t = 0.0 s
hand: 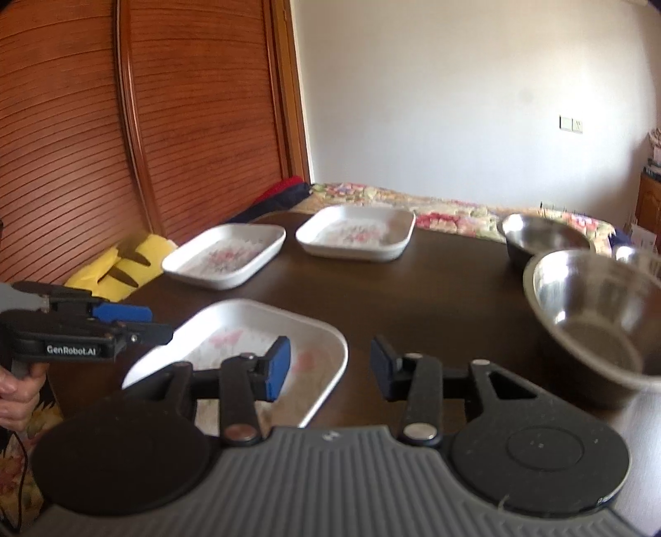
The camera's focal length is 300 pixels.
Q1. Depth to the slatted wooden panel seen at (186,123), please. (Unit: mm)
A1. 836 millimetres.

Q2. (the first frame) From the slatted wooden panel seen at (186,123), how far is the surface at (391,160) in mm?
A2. 1540 millimetres.

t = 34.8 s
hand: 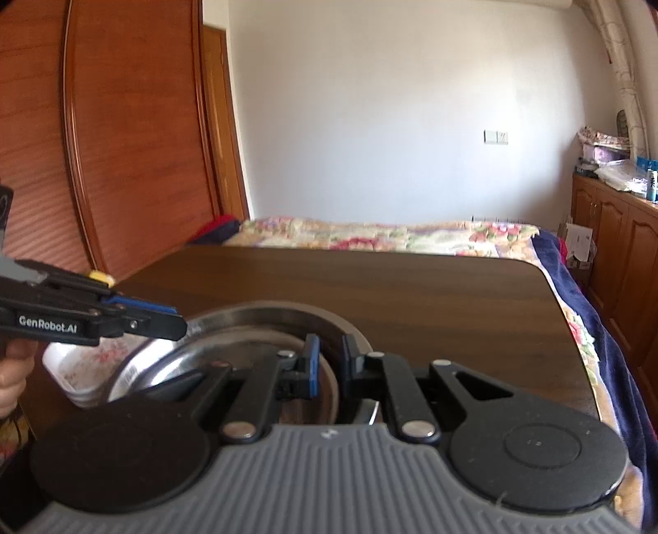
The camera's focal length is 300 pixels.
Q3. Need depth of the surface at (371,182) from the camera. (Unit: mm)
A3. 2079 millimetres.

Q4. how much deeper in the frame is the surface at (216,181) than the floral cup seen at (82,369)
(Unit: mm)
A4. 1159 millimetres.

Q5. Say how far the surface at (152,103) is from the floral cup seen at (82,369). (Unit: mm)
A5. 1189 millimetres.

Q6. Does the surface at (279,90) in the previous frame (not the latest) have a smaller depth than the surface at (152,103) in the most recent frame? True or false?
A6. False.

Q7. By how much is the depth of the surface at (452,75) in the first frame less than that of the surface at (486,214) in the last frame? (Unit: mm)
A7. 329 millimetres.

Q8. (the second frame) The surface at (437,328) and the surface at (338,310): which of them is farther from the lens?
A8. The surface at (338,310).

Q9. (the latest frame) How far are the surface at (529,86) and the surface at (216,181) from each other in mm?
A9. 2001 millimetres.

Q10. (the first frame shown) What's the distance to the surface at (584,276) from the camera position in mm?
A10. 217 millimetres.

